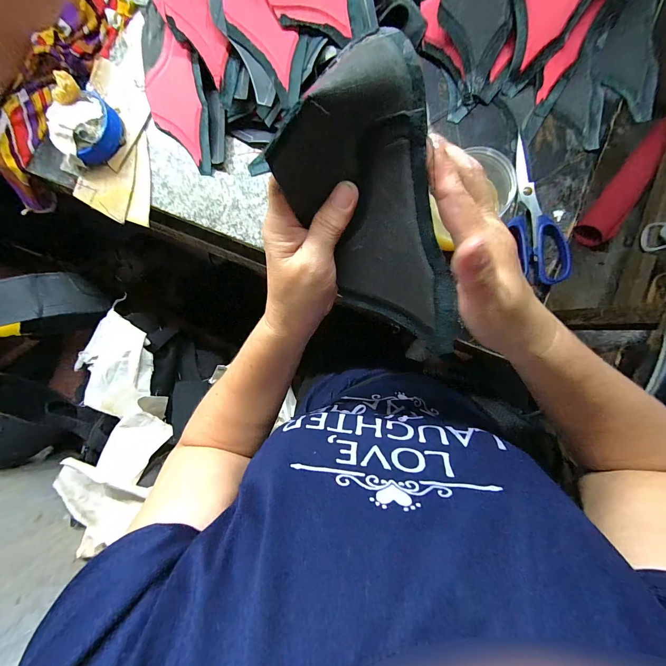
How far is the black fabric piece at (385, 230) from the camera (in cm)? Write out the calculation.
Edge pixels: (385, 28), (434, 354)
Real span ≈ 22.1 cm
Span in the image = sqrt((434 - 385)^2 + (354 - 28)^2) = 330 px
Focal length ≈ 300 px
Distance from the camera = focal length * real span / span in the image = 300 * 22.1 / 330 = 20.1 cm
